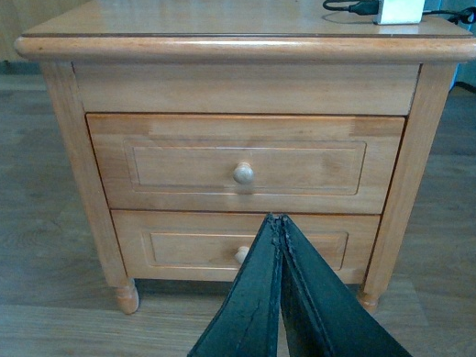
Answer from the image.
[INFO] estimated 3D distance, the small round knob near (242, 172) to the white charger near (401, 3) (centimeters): 26.1
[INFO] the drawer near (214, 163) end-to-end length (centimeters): 37.3
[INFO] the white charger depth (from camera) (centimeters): 39.6
